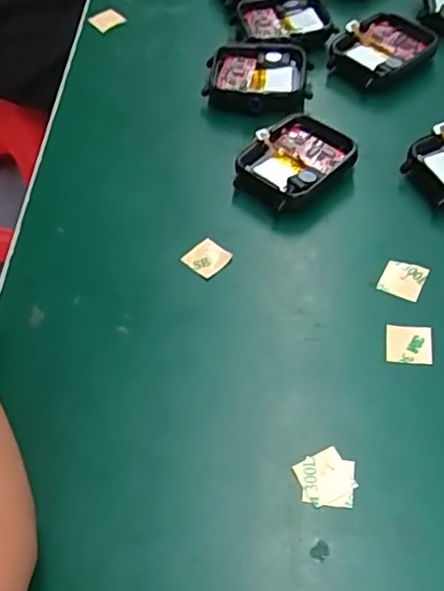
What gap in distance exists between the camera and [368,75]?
292 mm

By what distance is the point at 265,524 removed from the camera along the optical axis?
0.558 feet

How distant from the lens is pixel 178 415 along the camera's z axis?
195mm

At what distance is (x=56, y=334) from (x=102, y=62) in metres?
0.17

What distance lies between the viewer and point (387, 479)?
0.578ft

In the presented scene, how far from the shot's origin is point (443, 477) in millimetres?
176

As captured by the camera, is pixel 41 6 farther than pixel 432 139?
Yes

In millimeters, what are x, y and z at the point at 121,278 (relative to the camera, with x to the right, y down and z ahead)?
(-39, -6, 233)

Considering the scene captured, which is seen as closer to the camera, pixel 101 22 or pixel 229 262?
pixel 229 262

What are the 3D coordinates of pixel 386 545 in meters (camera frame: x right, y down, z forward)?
(0.048, 0.072, 0.164)

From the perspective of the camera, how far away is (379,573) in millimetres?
159

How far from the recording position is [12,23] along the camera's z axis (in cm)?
71.8

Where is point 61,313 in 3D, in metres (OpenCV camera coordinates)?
(-0.059, 0.007, 0.223)

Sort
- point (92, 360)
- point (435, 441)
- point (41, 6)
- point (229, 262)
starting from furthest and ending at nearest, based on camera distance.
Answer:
1. point (41, 6)
2. point (229, 262)
3. point (92, 360)
4. point (435, 441)

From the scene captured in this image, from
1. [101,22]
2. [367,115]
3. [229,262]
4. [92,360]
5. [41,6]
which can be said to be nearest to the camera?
[92,360]

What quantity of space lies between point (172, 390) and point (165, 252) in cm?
6.3

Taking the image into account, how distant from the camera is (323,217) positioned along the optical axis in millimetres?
248

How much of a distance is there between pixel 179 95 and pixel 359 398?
18.0 centimetres

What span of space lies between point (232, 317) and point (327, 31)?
0.556 feet

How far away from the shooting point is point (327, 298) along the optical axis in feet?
0.72

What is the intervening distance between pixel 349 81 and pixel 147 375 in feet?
0.59

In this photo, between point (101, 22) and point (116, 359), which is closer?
point (116, 359)

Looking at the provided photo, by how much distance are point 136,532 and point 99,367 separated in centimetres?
6.2
